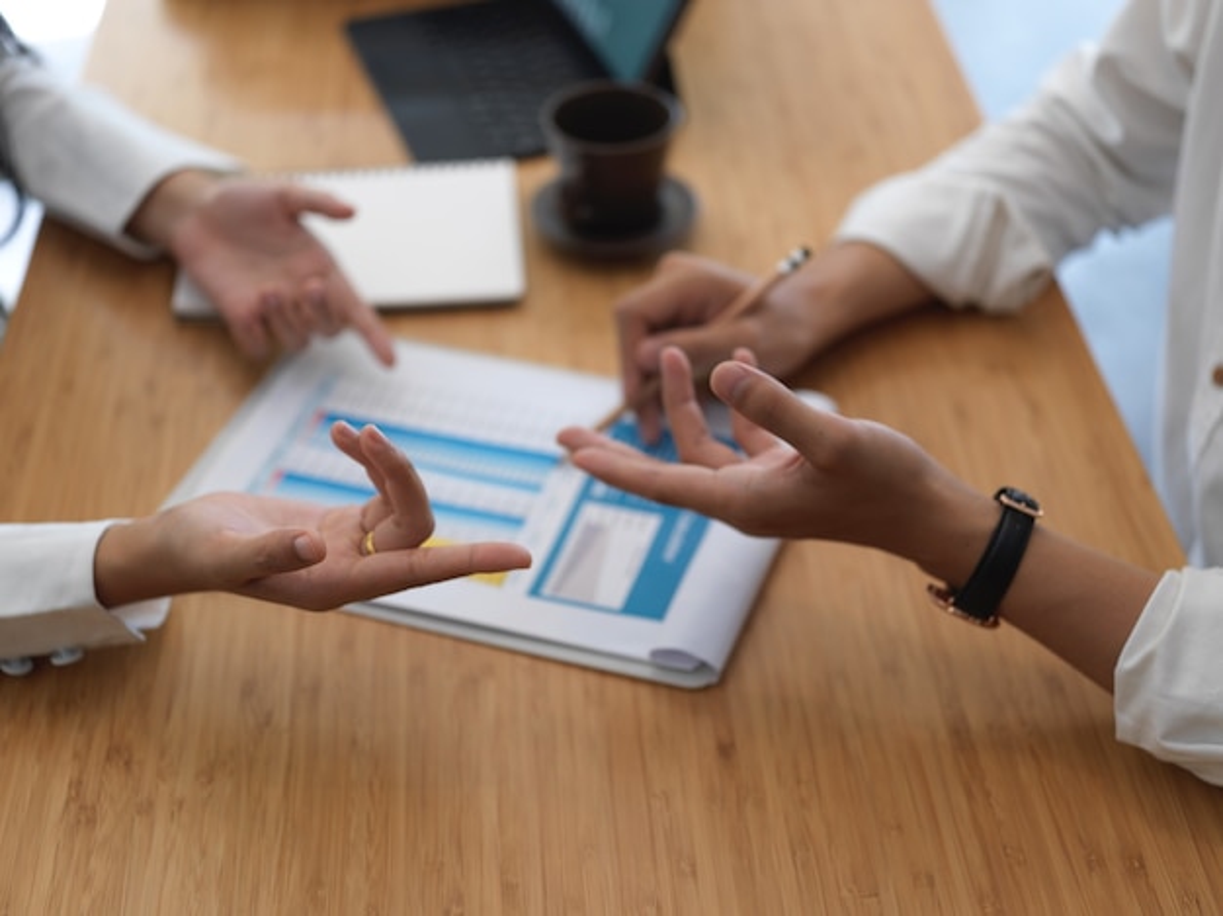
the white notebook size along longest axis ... 7.2 inches
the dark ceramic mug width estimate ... 3.2 inches
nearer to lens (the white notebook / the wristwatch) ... the wristwatch
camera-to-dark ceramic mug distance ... 42.3 inches
